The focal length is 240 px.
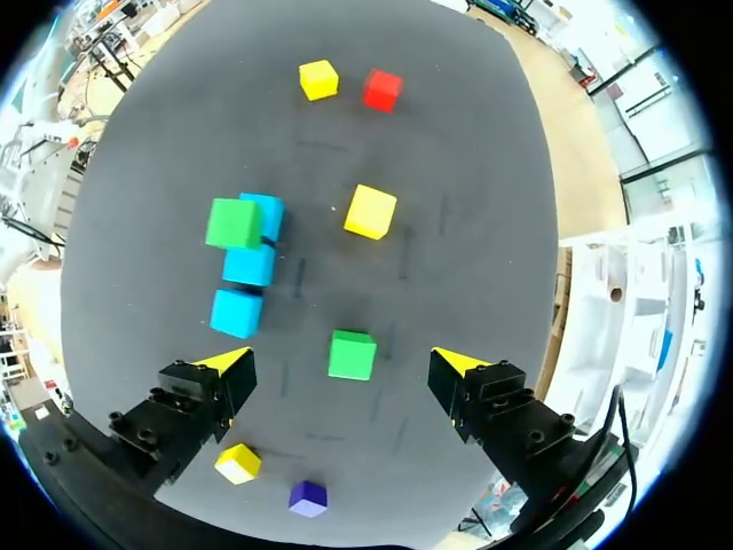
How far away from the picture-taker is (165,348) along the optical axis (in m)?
0.18

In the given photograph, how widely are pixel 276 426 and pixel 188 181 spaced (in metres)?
0.25

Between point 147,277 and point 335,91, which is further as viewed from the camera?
point 335,91

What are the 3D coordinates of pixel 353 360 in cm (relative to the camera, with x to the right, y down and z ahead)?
(0.2, 6.7, 16.5)

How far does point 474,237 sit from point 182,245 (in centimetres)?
27.8

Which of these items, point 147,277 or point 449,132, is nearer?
point 147,277

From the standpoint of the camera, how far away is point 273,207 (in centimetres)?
16.7

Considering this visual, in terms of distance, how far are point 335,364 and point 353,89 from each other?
26.7 cm

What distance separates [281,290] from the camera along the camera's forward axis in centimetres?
19.3

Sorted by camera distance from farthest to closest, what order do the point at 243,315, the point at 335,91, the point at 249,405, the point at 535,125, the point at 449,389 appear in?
the point at 535,125 > the point at 335,91 > the point at 249,405 > the point at 243,315 > the point at 449,389

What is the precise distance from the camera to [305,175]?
0.659 ft

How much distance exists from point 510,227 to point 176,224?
13.39 inches

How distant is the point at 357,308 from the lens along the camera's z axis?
19.8 centimetres

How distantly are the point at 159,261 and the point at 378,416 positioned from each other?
0.26m

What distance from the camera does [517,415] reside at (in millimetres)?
47

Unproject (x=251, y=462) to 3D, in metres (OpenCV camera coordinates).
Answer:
(-0.095, 0.189, 0.162)

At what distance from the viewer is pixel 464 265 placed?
0.21 meters

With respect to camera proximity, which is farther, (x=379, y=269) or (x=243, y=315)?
(x=379, y=269)

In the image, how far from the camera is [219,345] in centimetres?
18.3

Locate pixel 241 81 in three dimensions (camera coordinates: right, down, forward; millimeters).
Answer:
(-127, -216, 200)

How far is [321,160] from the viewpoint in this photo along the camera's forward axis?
0.20 m

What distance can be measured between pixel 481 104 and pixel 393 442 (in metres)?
0.41

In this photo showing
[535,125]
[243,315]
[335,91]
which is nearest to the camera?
[243,315]
